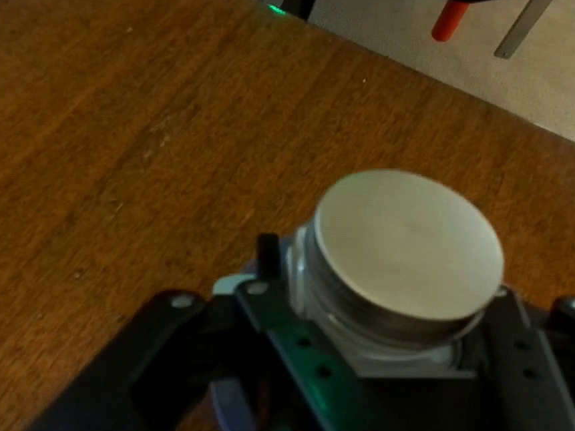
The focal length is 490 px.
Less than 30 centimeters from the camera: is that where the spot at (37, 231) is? Yes
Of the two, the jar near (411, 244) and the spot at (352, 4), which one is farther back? spot at (352, 4)
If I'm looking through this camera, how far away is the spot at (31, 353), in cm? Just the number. 18.7
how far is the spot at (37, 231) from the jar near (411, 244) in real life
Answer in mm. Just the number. 171
